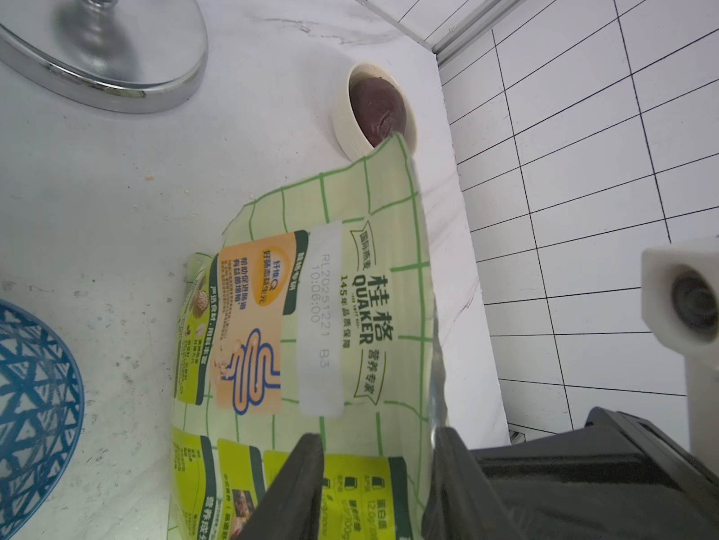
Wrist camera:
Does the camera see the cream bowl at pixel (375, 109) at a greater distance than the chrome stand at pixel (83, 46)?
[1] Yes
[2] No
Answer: 1
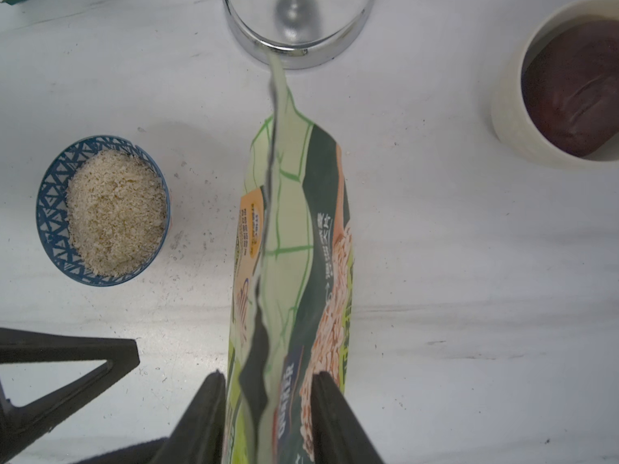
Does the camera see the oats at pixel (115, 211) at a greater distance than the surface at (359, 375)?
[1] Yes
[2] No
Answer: 2
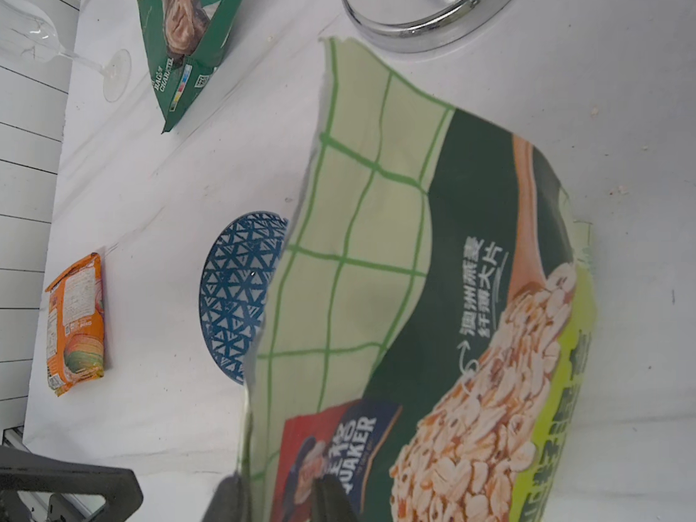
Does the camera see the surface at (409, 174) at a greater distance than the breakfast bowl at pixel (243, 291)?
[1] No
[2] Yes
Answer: 1
